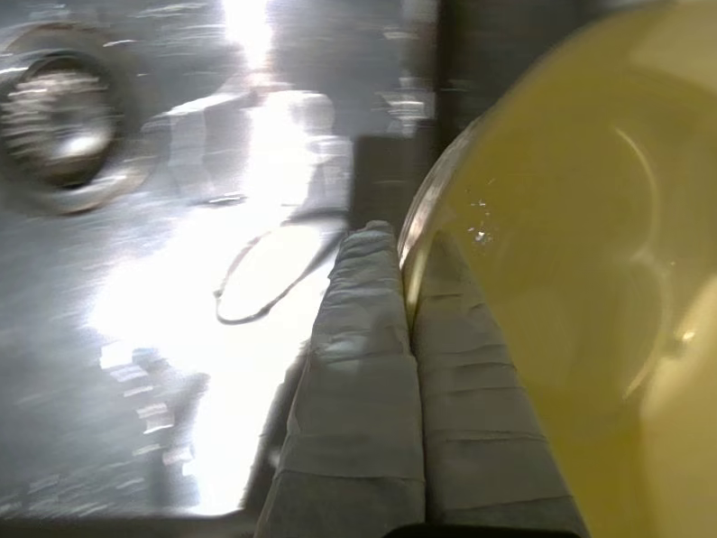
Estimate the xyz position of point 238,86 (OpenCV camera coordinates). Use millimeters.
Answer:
(-75, -114, 363)

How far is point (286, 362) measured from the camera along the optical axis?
371 millimetres

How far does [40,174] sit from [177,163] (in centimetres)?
8.9

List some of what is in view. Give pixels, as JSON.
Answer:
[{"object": "yellow bowl", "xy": [675, 286]}]

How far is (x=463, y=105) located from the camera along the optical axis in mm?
363

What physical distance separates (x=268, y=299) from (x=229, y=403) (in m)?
0.07

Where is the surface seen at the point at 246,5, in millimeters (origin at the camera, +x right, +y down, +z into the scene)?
(-69, -163, 359)

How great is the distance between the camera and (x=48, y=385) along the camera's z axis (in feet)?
1.23

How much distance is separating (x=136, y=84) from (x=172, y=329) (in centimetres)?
15.7

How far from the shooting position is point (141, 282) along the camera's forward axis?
0.37m

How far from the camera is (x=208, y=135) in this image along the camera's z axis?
1.199 feet

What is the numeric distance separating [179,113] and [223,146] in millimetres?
35

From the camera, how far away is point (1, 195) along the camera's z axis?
14.43 inches

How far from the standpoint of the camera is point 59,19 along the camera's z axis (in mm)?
358

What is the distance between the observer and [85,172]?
36.6cm
